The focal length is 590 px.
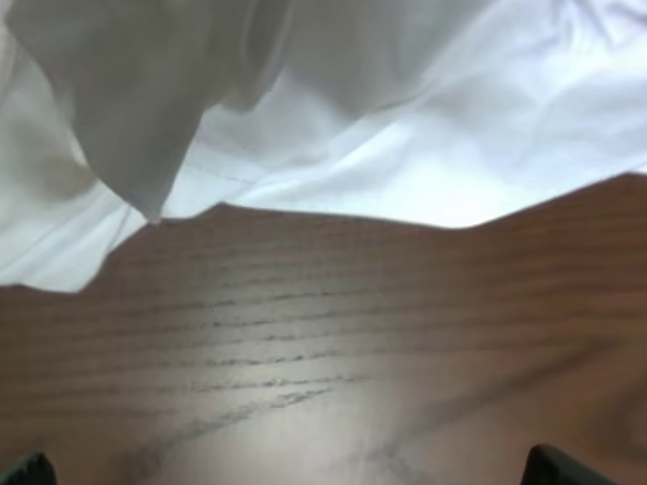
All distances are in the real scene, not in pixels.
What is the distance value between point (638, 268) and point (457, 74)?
0.124 m

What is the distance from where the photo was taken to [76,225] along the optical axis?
0.511 feet

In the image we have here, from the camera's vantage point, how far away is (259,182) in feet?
0.528

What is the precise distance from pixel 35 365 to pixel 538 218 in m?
0.188

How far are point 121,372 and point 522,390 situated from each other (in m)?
0.156

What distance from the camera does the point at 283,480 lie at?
0.228 metres

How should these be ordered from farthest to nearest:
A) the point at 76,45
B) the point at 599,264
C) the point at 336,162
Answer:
the point at 599,264 → the point at 336,162 → the point at 76,45

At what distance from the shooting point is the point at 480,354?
228 mm

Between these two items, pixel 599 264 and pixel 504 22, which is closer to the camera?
pixel 504 22

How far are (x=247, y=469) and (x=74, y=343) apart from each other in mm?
83

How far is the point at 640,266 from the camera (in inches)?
9.07

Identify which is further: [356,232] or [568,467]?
[356,232]

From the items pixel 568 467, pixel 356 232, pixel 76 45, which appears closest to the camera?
pixel 568 467

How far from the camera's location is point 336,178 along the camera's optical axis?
0.172 meters

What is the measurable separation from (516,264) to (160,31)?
0.153m

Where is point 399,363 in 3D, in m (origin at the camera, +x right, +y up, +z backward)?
(0.028, -0.046, -0.223)

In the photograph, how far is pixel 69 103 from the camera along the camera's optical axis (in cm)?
11.7

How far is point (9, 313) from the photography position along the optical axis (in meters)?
0.191

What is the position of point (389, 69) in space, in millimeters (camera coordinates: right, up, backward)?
(16, 42, -146)

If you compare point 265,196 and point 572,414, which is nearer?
point 265,196

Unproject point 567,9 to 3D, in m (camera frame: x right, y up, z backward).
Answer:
(0.062, 0.060, -0.159)

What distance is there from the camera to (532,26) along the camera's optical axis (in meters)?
0.156

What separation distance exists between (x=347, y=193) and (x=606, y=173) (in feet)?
0.257
